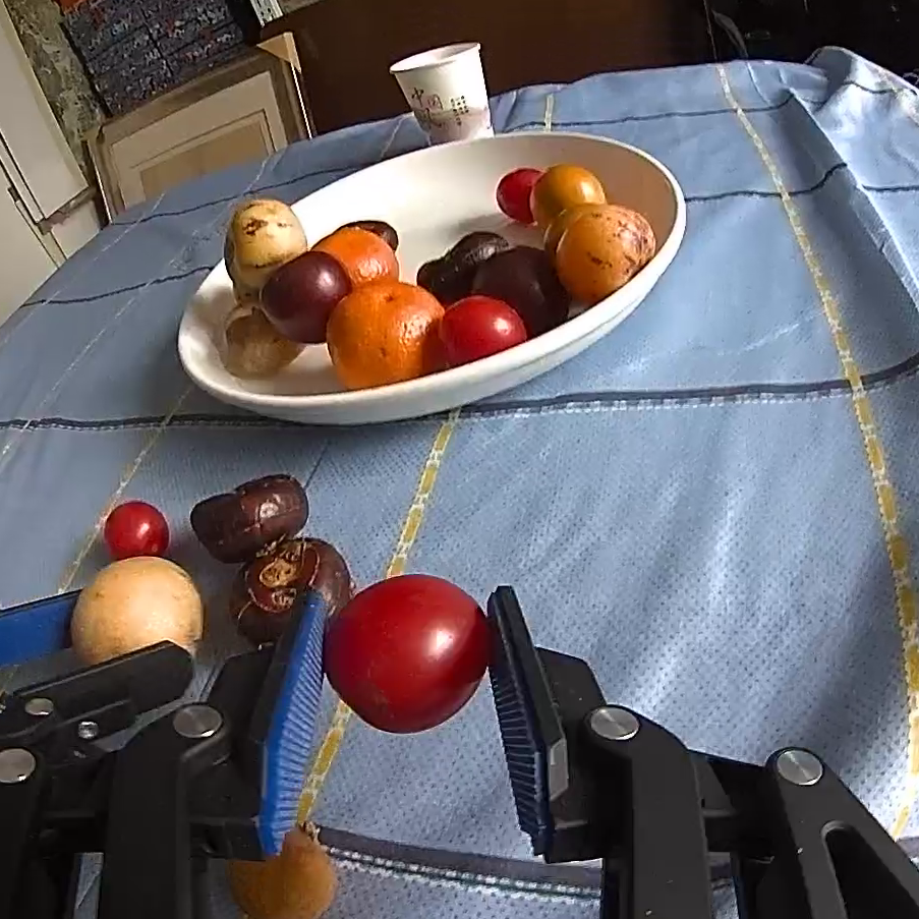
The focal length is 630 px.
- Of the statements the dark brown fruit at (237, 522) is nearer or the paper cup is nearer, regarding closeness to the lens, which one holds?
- the dark brown fruit is nearer
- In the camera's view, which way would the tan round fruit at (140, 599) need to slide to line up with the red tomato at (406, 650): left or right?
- right
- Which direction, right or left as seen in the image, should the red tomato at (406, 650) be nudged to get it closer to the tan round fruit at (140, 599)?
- left
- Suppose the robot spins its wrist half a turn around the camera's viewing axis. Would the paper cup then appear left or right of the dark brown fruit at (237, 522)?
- left
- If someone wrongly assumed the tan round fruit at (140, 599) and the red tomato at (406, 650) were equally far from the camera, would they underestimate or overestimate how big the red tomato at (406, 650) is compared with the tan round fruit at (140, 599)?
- overestimate
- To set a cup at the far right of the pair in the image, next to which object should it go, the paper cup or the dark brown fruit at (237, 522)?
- the paper cup
